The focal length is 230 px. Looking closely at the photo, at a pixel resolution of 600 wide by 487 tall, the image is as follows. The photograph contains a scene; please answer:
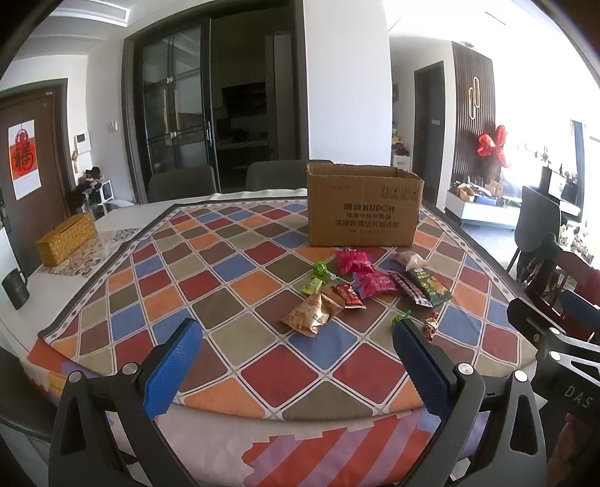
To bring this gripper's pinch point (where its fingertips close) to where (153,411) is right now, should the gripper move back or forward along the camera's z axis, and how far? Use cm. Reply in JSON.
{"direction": "back", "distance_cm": 7.8}

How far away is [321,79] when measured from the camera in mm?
1211

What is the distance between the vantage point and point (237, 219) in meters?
0.638

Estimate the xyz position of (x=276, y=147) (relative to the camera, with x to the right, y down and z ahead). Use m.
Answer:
(-0.166, -0.864, 1.701)

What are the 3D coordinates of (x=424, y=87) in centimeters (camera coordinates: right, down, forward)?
(195.1, -257.2, 244.2)

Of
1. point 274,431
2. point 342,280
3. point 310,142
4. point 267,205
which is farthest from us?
point 310,142

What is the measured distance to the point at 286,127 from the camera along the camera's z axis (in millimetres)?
1556

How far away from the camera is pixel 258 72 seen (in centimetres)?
151.5

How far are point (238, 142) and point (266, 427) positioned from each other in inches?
148.91

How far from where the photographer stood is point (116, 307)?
0.324m

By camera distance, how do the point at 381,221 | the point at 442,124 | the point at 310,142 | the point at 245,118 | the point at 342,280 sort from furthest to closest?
the point at 245,118 > the point at 442,124 > the point at 310,142 > the point at 381,221 > the point at 342,280

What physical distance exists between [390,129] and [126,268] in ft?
5.562

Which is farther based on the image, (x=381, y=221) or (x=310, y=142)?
(x=310, y=142)

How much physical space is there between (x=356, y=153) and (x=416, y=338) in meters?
1.634

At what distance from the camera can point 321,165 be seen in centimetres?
52.2

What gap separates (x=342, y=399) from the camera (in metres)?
0.204

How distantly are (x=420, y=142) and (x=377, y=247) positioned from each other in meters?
3.556

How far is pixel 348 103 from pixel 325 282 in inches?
57.14

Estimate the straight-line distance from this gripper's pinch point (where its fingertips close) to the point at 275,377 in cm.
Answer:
14.8

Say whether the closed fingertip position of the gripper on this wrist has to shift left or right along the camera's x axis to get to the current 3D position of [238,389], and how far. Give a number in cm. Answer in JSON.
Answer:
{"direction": "left", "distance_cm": 6.4}

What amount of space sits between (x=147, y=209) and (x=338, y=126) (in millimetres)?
1281

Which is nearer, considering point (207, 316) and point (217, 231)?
point (207, 316)

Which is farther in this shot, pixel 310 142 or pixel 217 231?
pixel 310 142

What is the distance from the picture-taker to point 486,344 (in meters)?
0.225

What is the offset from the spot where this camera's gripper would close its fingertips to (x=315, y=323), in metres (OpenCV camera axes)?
(0.022, 0.047, 0.138)

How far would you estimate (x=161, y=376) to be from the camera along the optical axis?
2.52 inches

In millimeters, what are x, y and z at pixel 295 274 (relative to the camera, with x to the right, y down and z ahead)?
(-4, 34, 404)
